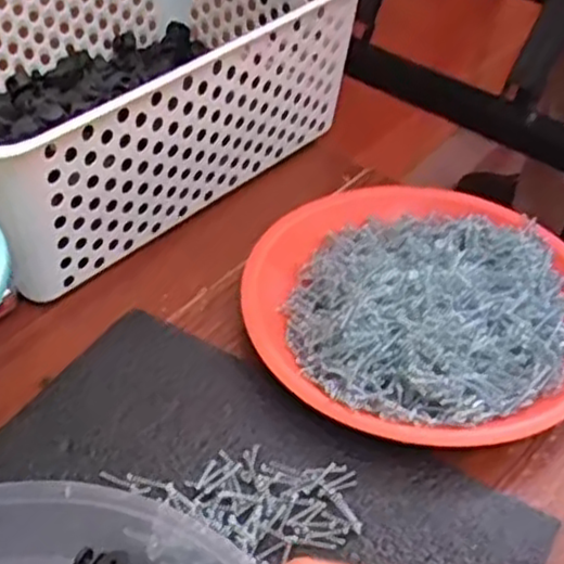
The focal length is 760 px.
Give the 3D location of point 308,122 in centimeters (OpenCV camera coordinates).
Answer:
(1.7, -10.6, 53.6)

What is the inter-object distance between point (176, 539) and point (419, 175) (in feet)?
3.441

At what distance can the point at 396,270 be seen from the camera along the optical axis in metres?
0.425

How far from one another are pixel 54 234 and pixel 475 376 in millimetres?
229

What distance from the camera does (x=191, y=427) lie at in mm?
364

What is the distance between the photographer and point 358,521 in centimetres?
33.4

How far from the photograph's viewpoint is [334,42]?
1.670ft

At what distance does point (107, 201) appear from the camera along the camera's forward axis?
420 millimetres

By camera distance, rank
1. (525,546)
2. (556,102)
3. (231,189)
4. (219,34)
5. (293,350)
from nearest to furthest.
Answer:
1. (525,546)
2. (293,350)
3. (231,189)
4. (219,34)
5. (556,102)

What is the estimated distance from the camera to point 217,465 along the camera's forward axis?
352 mm

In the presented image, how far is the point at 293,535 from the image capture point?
1.068 feet

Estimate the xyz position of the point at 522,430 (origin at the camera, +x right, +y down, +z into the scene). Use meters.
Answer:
(0.115, 0.071, 0.363)

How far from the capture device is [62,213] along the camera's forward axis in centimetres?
40.0

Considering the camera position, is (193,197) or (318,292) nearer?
(318,292)

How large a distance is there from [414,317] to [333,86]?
21.1 cm

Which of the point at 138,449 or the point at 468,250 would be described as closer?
the point at 138,449

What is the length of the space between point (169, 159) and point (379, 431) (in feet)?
0.644

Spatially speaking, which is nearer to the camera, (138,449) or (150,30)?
(138,449)

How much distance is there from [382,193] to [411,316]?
115 mm

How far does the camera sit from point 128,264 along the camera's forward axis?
0.477 metres

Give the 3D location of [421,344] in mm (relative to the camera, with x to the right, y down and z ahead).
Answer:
(69, 31, 380)

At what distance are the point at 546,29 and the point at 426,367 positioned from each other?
379mm

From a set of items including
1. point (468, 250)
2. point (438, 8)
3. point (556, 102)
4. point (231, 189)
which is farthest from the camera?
point (438, 8)
